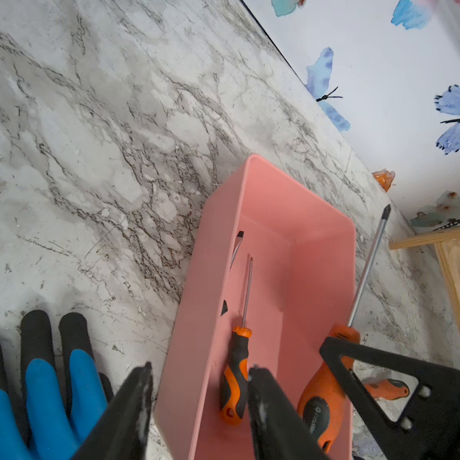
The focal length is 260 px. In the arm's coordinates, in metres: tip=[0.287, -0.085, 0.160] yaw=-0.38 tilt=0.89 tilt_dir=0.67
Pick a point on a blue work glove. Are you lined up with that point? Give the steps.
Blue work glove: at (60, 428)
Going straight down, the gripper lands at: (105, 341)
Offset right in the picture: about -0.031 m
Offset up in the picture: about -0.043 m
Picture right, in the arm's axes = (cos(yaw), sin(yaw)) = (cos(-0.38), sin(-0.38)) = (0.929, -0.371)
Picture up, in the arm's axes = (-sin(yaw), cos(yaw)) = (0.371, 0.929)
Move = offset right * picture right + offset up * picture up = -0.031 * (0.929, -0.371) + (-0.043) * (0.371, 0.929) = (-0.045, -0.028) m
Goal = tip + move = (0.287, -0.085) + (-0.045, -0.028) = (0.242, -0.113) m
Distance to move = sqrt((-0.045)^2 + (-0.028)^2) = 0.053 m
Lined up (within 0.02 m)? 0.053 >= 0.02, so no
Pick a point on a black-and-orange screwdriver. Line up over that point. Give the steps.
Black-and-orange screwdriver: at (324, 397)
Going straight down, the gripper lands at: (105, 341)
Offset right in the picture: about 0.123 m
Offset up in the picture: about -0.031 m
Picture right, in the arm's axes = (cos(yaw), sin(yaw)) = (cos(-0.38), sin(-0.38)) = (0.929, -0.371)
Picture up, in the arm's axes = (-sin(yaw), cos(yaw)) = (0.371, 0.929)
Move = offset right * picture right + offset up * picture up = 0.123 * (0.929, -0.371) + (-0.031) * (0.371, 0.929) = (0.103, -0.074) m
Goal = tip + move = (0.287, -0.085) + (0.103, -0.074) = (0.390, -0.159) m
Distance to move = sqrt(0.103^2 + (-0.074)^2) = 0.127 m
Lined up before the move (within 0.02 m)? 0.127 >= 0.02, so no
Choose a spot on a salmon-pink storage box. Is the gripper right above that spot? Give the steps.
Salmon-pink storage box: at (300, 236)
Going straight down, the gripper lands at: (105, 341)
Offset right in the picture: about 0.215 m
Offset up in the picture: about 0.105 m
Picture right, in the arm's axes = (cos(yaw), sin(yaw)) = (cos(-0.38), sin(-0.38)) = (0.929, -0.371)
Picture up, in the arm's axes = (-sin(yaw), cos(yaw)) = (0.371, 0.929)
Move = offset right * picture right + offset up * picture up = 0.215 * (0.929, -0.371) + 0.105 * (0.371, 0.929) = (0.239, 0.018) m
Goal = tip + move = (0.287, -0.085) + (0.239, 0.018) = (0.526, -0.067) m
Distance to move = sqrt(0.239^2 + 0.018^2) = 0.240 m
Lined up (within 0.02 m)? 0.240 >= 0.02, so no
